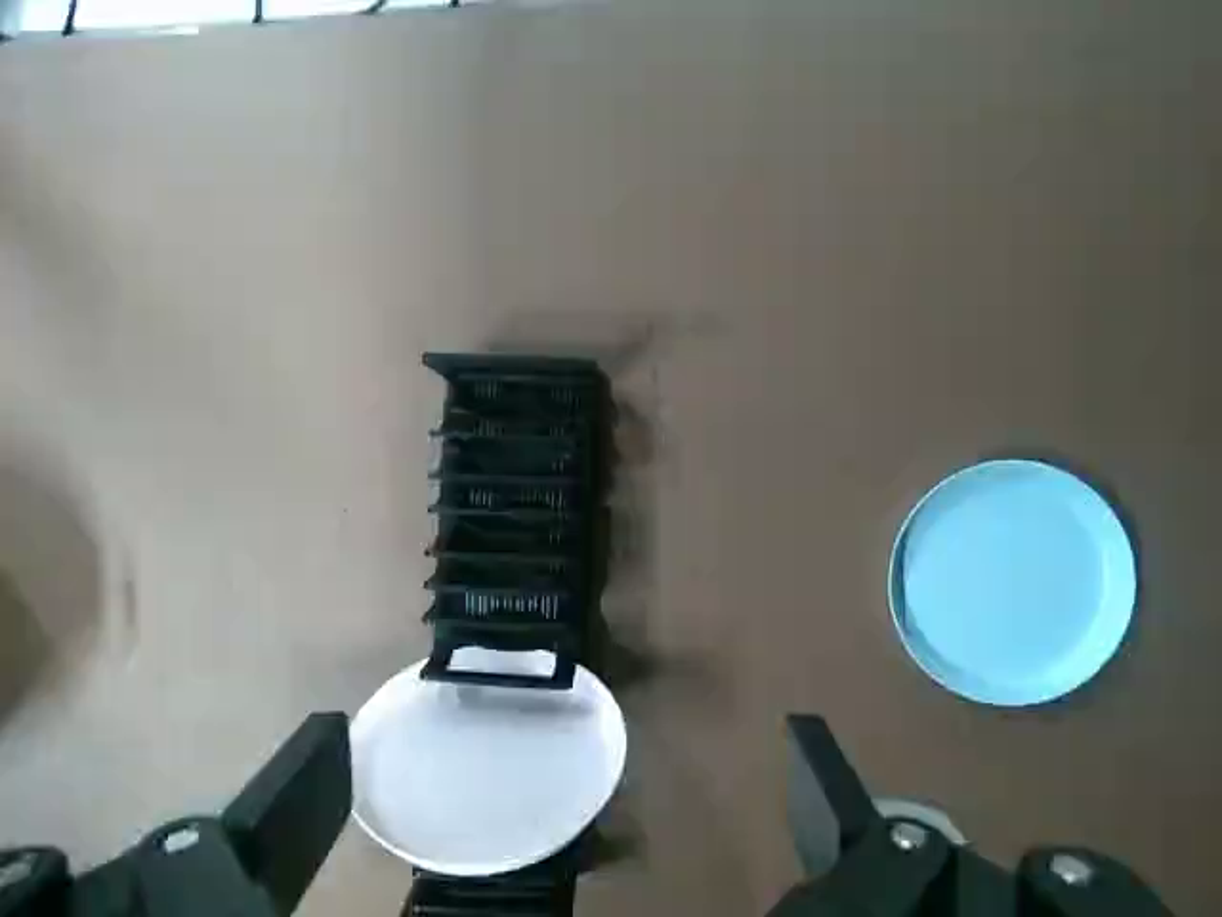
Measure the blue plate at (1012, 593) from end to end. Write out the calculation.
Physical size ≈ 18.1 cm
Opposite edges: (890, 583), (1135, 583)
Apparent size = 1135 - 890 = 245 px
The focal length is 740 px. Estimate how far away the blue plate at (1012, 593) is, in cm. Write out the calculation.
Distance = focal length × physical size / apparent size = 740 × 18.1 / 245 = 54.7 cm
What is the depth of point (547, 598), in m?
0.539
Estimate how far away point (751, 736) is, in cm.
57.5
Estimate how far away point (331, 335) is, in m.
0.581
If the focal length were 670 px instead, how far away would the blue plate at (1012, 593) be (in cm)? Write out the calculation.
Distance = focal length × physical size / apparent size = 670 × 18.1 / 245 = 49.5 cm
